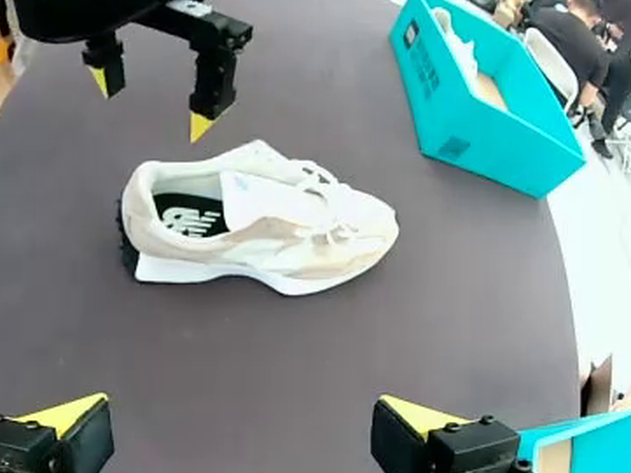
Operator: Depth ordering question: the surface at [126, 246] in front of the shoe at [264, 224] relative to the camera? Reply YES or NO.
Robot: NO
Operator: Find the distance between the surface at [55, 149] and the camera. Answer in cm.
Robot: 36.7 cm
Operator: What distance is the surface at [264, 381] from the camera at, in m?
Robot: 0.335 m
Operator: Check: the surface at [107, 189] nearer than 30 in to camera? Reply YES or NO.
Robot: YES
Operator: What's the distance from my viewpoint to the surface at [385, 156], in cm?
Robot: 52.6 cm
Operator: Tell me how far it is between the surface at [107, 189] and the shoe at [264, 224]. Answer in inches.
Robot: 8.4 in
